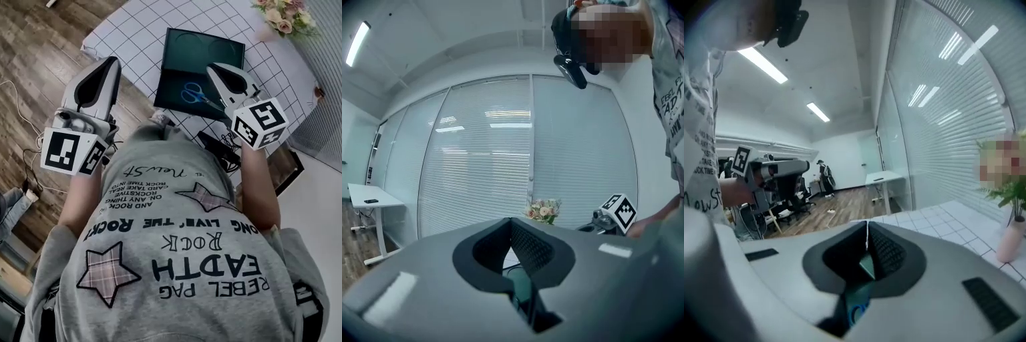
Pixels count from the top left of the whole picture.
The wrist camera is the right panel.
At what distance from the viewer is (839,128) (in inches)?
179.53

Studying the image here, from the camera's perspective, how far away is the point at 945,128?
0.43m

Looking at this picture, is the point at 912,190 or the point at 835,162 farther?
the point at 835,162

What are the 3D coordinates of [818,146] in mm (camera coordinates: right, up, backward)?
(-1774, 1171, -4749)

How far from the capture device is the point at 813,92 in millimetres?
2603

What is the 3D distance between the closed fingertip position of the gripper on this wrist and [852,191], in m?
4.16

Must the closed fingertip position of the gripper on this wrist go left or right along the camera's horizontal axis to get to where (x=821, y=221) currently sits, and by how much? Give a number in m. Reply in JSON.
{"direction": "left", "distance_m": 0.784}

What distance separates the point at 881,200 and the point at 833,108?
3907 millimetres

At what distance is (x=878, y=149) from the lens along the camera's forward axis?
4295mm

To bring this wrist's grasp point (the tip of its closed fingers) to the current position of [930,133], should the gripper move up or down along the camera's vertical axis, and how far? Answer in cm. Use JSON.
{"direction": "up", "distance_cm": 33.6}

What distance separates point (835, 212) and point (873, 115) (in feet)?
12.83

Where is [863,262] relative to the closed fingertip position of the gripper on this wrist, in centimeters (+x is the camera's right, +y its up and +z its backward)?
(0.7, -16.2, -8.3)

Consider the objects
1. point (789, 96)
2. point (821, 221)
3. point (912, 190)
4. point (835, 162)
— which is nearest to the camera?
point (912, 190)

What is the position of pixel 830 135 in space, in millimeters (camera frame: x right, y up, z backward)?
(-1179, 1688, -4640)

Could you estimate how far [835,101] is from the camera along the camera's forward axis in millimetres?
3302

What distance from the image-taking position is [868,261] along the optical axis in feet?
0.62

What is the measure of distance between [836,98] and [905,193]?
146.71 inches

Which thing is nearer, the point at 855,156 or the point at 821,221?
the point at 821,221

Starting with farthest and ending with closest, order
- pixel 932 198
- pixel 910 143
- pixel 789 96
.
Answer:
pixel 789 96 > pixel 910 143 > pixel 932 198

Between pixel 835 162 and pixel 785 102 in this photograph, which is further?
pixel 835 162

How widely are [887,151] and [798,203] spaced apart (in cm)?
270.7

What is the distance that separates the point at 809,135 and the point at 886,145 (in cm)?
406.4

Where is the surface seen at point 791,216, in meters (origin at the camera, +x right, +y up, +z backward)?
(-1.871, -1.315, -2.607)

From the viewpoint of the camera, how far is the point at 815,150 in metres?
4.56

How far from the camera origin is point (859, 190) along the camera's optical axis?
418.6 centimetres

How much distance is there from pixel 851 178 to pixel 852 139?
179.1 centimetres

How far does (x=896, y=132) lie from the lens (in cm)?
138.7
